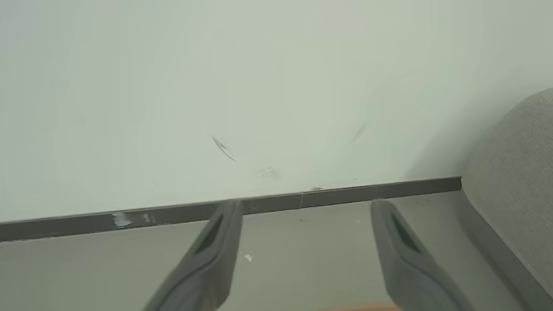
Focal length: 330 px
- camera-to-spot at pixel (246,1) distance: 431 millimetres
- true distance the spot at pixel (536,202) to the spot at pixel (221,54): 508 millimetres
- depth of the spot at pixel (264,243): 618 millimetres
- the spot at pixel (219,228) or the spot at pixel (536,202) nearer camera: the spot at pixel (219,228)
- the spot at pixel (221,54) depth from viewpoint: 469 millimetres
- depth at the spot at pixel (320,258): 596 millimetres
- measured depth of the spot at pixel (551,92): 469 millimetres
